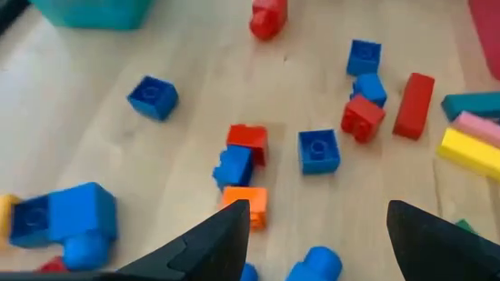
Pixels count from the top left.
Suppose a haze effect is added that grows stronger toward the top of the picture; which of the small blue block at (365, 51) or the yellow bar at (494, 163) looks hazier?
the small blue block
Between the claim that the orange brick at (257, 196) is further left than the small blue block at (365, 51) and the claim that the small blue block at (365, 51) is further left than the orange brick at (257, 196), which is correct, the second claim or the first claim?
the first claim
After releasing the orange brick at (257, 196), which way in the camera image should the wrist move to get to the yellow bar, right or left?
right
Would it be wrong to deny that the yellow bar is to the left of the small blue block at (365, 51), from the camera's perspective?
no
If you crop this photo from the bottom edge upward, is the orange brick at (257, 196) the last of the two to be cut away, compared with the small blue block at (365, 51)?
no
